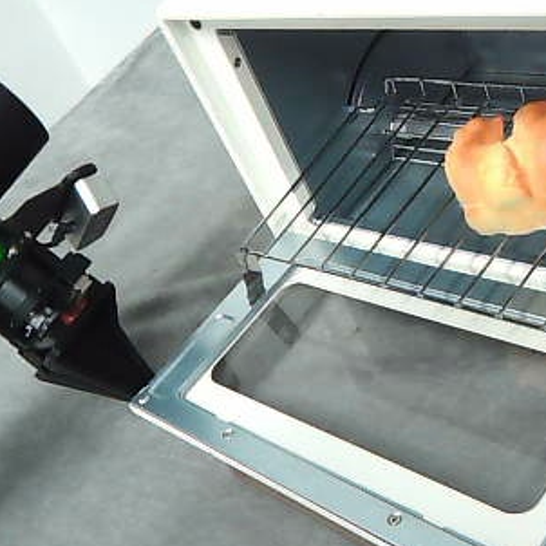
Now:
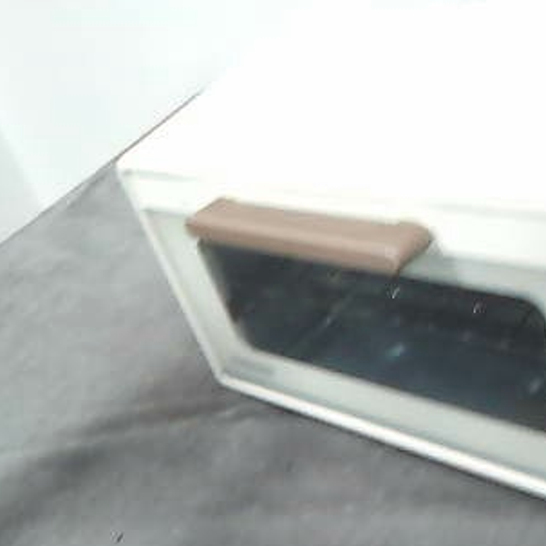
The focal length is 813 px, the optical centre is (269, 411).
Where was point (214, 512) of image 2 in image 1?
[283, 381]
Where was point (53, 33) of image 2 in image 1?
out of view
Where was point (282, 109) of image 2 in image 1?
out of view
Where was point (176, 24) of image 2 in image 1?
out of view
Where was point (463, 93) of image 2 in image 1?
out of view
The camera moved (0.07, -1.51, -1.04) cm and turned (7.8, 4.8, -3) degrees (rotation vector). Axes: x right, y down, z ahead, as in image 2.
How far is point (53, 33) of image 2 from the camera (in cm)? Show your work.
Same point in image 1: out of view, so can't triangulate
Estimated depth ≈ 121.2 cm
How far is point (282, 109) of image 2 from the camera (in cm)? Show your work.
Same point in image 1: out of view, so can't triangulate
Estimated depth ≈ 45.3 cm
